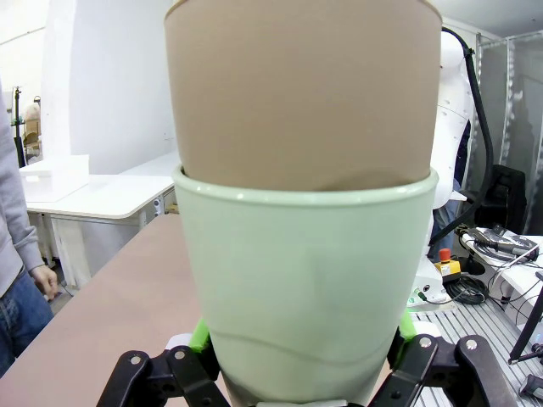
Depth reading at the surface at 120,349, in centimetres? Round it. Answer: 41 centimetres.
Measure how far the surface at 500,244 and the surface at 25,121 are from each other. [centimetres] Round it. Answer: 332 centimetres.
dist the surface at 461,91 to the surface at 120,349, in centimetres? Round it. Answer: 89 centimetres.
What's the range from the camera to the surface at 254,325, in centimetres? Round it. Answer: 8 centimetres.
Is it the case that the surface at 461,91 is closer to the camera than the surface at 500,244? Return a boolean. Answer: True
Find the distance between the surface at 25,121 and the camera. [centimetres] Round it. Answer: 201 centimetres.
